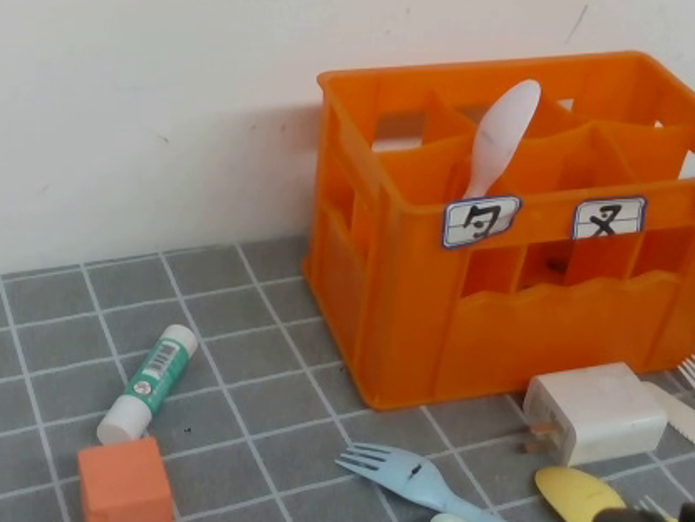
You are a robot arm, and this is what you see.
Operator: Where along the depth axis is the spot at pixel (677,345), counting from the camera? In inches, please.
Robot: 23.7 in
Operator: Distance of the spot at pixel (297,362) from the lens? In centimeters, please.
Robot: 58.1 cm
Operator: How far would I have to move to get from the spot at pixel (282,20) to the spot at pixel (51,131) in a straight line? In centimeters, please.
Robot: 14.7 cm
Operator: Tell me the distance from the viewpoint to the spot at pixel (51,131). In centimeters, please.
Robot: 57.8 cm
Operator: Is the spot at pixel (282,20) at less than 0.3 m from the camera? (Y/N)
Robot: N
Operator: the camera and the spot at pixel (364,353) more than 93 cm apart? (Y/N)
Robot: N
